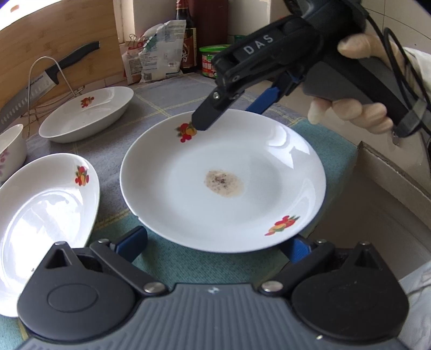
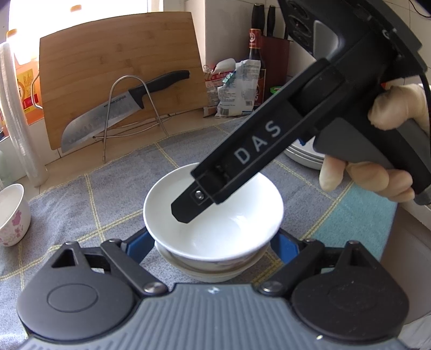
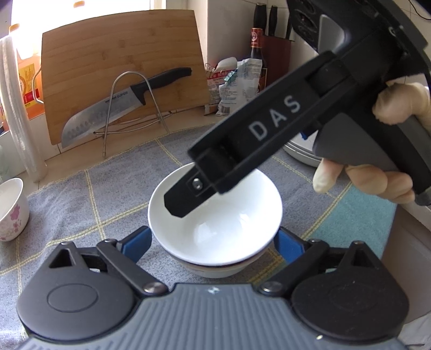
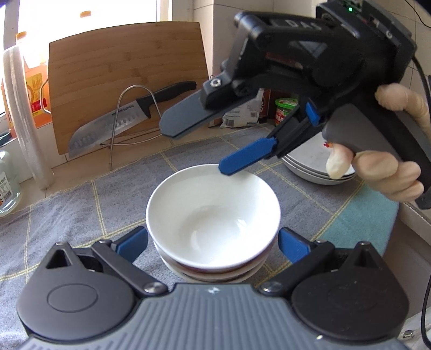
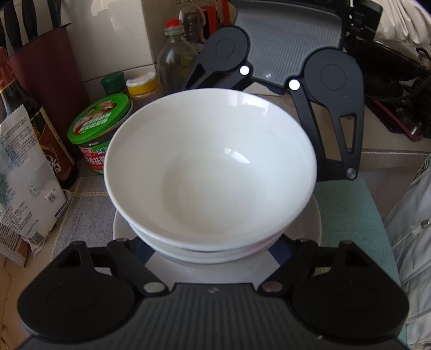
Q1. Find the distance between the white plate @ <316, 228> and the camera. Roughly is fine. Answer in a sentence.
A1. I'd estimate 148mm.

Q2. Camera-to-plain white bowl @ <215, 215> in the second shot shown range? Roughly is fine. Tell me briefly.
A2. About 182mm.

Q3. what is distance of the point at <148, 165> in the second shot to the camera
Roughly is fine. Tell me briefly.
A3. About 337mm.

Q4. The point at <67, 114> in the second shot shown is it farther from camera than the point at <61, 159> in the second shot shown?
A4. no

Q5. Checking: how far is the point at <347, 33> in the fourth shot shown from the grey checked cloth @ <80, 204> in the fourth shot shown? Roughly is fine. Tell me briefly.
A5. Around 380mm, point to point.

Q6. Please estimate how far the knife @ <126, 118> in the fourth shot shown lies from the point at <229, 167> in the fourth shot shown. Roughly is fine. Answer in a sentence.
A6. The distance is about 270mm.

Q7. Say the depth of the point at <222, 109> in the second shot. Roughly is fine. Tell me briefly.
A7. 498mm or so.

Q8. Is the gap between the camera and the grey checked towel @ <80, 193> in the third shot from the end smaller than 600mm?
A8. yes

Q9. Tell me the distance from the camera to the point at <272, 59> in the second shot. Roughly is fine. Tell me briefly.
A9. Looks like 495mm.

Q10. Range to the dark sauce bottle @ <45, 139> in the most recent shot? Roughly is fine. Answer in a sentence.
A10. I'd say 194mm.

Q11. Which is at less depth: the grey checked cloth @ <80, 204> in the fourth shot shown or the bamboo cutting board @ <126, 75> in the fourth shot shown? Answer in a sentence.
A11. The grey checked cloth is nearer.

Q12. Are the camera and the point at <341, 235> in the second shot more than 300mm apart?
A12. no

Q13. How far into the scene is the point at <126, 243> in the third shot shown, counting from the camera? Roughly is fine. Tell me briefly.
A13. Estimated at 105mm.

